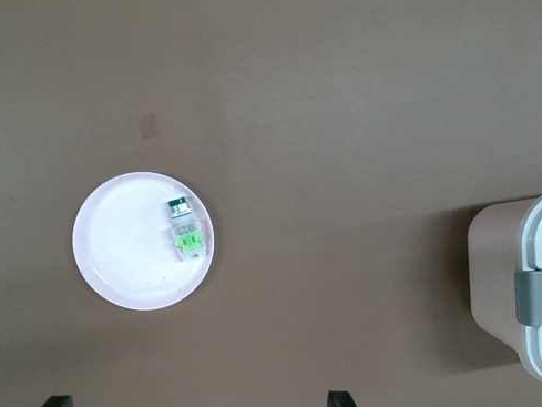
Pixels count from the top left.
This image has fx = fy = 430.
(1) Which is the smaller object in reality, the grey clip or the plate at (x=122, y=252)?
Solution: The grey clip
(2) Should the switch go left or right if it is to be horizontally centred in this photo?
Solution: Right
(3) Someone wants to drag the grey clip to the plate at (x=122, y=252). Do they drag it right or left in the picture?
Solution: Left
(4) Ignoring horizontal offset, is the switch down or up from the grey clip in the frame?
Solution: Up
